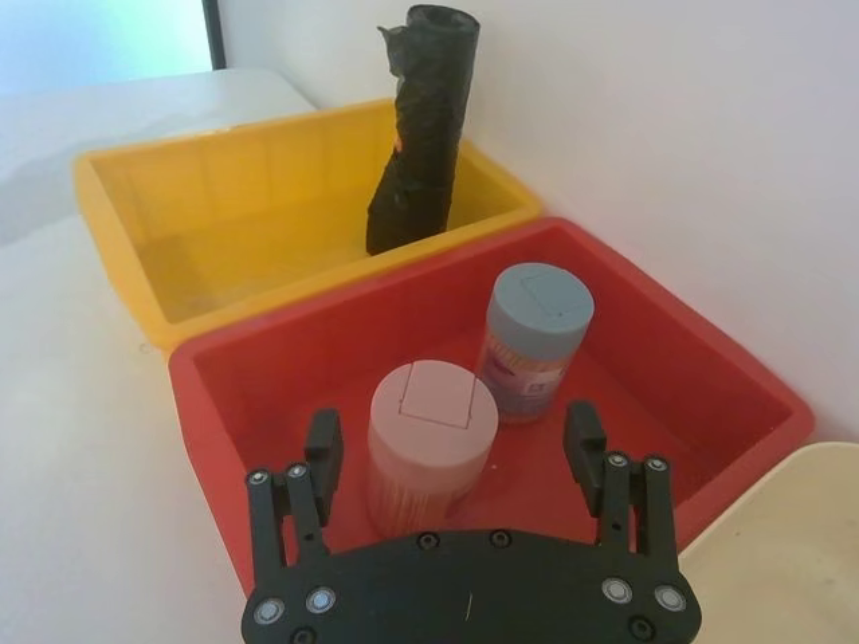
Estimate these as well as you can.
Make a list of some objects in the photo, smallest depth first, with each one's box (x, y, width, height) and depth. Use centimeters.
1. pink lidded bottle: [368, 361, 130, 177], 19.5 cm
2. beige plastic bin: [680, 443, 179, 201], 24.8 cm
3. black plastic bag roll: [366, 5, 115, 250], 27.5 cm
4. red plastic bin: [170, 219, 643, 374], 29.1 cm
5. yellow plastic bin: [75, 101, 466, 252], 37.4 cm

